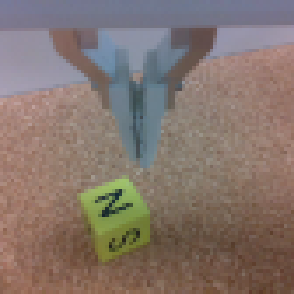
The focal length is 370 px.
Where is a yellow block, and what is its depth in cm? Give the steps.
Pixel: (117, 218)
Opposite edges: (106, 183), (128, 250)
Size in the image = sqrt((128 - 106)**2 + (250 - 183)**2) = 71 px
Real size ~ 4.6 cm
Depth = focal length * real size / size in the image = 370 * 4.6 / 71 = 24.0 cm
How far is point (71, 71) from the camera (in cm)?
39.9
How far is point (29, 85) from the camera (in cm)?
39.4
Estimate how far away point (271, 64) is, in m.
0.437
